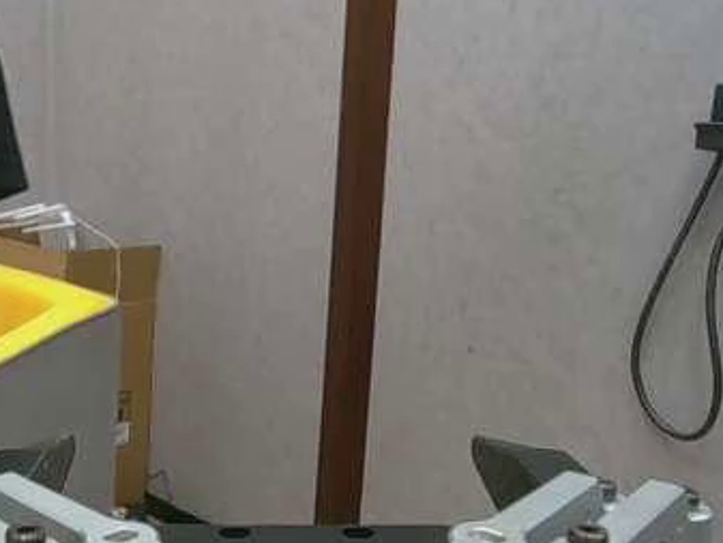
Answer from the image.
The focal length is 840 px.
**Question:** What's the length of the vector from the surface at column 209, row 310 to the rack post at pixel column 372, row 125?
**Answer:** 1.38 metres

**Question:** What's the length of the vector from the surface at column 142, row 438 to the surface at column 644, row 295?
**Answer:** 1.37 metres

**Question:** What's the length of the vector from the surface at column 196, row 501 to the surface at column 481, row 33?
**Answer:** 1.39 metres

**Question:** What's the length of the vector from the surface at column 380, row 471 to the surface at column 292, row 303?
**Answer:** 0.43 metres

